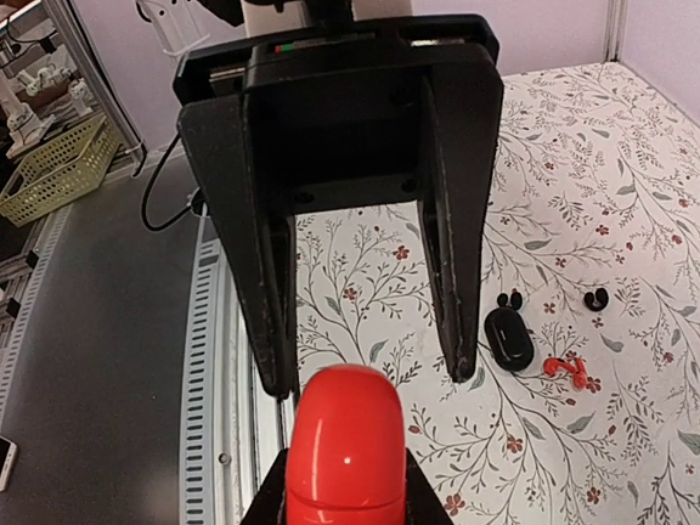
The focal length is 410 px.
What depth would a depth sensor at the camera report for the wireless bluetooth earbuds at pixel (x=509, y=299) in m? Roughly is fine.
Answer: 0.41 m.
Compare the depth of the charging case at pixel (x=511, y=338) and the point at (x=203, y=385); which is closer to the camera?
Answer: The charging case at pixel (x=511, y=338).
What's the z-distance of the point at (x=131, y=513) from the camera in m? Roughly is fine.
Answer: 0.33 m.
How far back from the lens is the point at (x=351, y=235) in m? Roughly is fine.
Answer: 0.51 m.
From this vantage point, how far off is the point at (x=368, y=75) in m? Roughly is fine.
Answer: 0.10 m.
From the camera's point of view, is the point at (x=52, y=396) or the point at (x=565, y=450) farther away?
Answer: The point at (x=52, y=396).
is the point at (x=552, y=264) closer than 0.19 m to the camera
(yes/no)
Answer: No.
